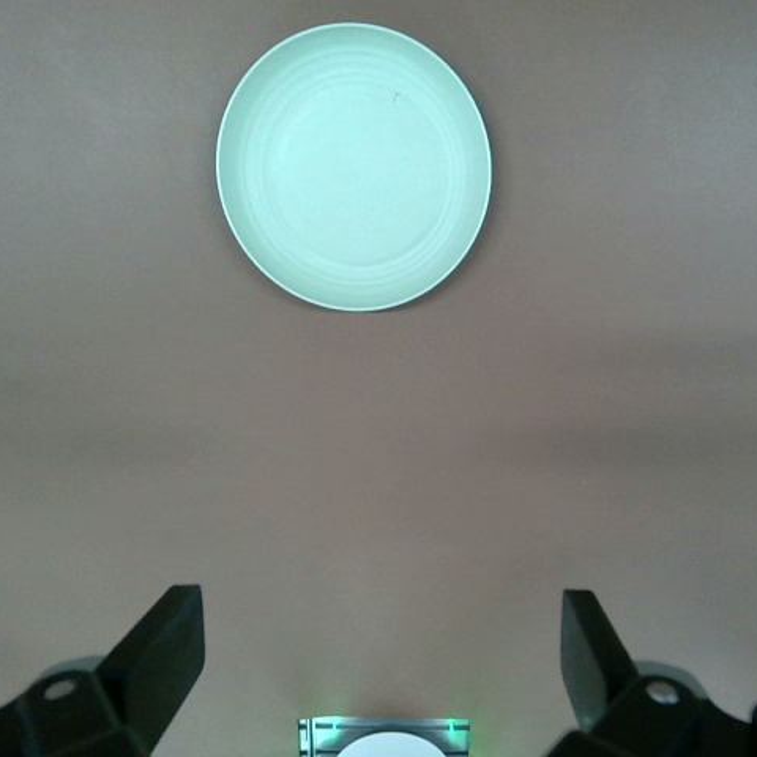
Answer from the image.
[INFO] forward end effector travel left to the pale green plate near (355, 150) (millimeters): 378
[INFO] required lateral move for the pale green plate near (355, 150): left
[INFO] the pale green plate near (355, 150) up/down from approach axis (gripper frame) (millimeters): up by 212
